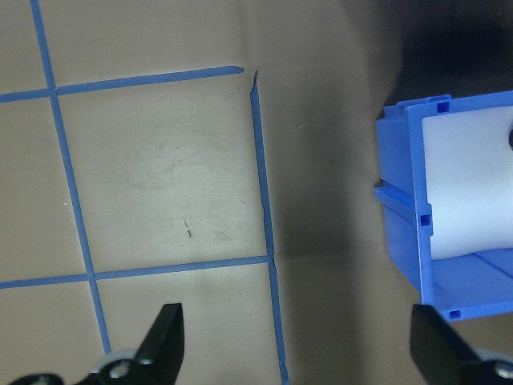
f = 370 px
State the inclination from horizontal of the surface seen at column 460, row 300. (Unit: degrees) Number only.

88

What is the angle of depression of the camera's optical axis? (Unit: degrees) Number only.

78

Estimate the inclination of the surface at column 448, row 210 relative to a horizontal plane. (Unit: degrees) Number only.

1

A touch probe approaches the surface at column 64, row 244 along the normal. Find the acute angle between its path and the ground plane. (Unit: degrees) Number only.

90

